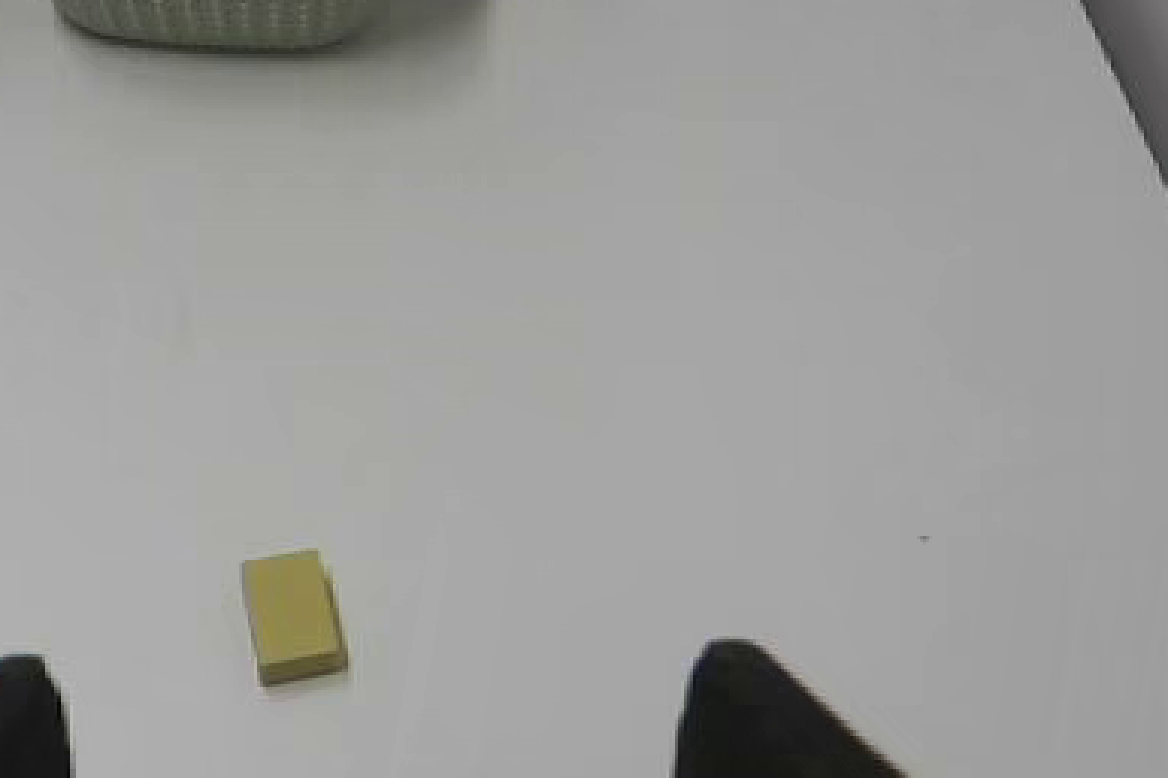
how wide the eraser near 285,588 is? [mm] Roughly is fine. Answer in JSON. Answer: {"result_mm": 21}
Please tell me how long the eraser near 285,588 is. [mm] Roughly is fine. Answer in JSON. Answer: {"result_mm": 33}
Can you tell how far the eraser near 285,588 is from the camera? [mm] Roughly is fine. Answer in JSON. Answer: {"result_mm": 381}
